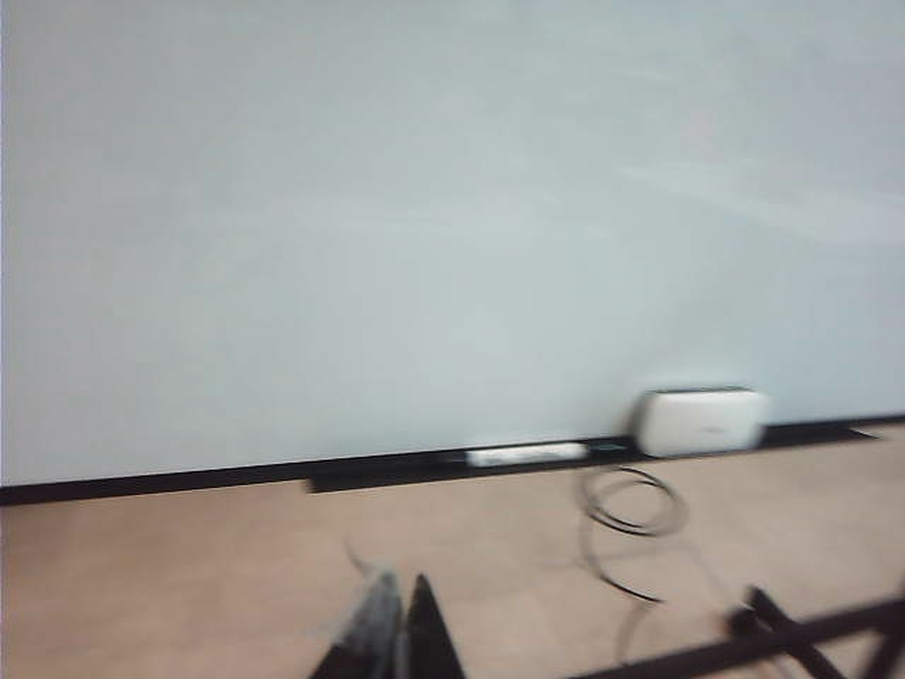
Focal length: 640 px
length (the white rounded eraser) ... 13.2 cm.
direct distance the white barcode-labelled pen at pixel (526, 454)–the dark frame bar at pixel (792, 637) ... 57.2 cm.
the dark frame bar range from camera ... 86.5 cm.
